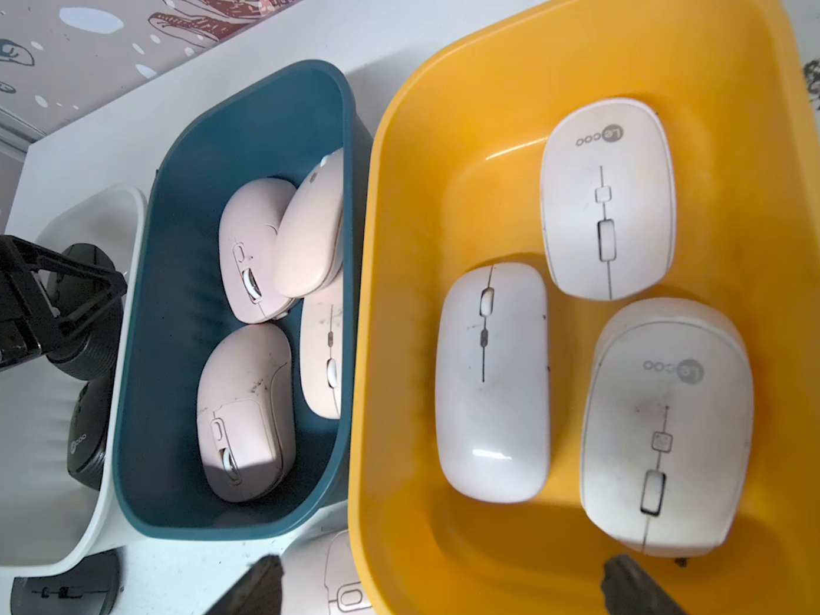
* **fingertip-to-yellow bin located at [801, 292] lateral offset:** right 11.4 centimeters
* **the white bin located at [23, 503] left/right from fingers:** left 31.9 centimeters
* **the black mouse located at [88, 441] side-to-side offset relative to the gripper:** left 26.6 centimeters
* **the yellow bin located at [801, 292] forward distance from tips along the gripper's axis:** 6.0 centimeters
* **the black mouse located at [88, 441] forward distance from tips along the gripper's axis:** 16.9 centimeters
* **fingertip plane to the white bin located at [23, 503]:** 15.3 centimeters
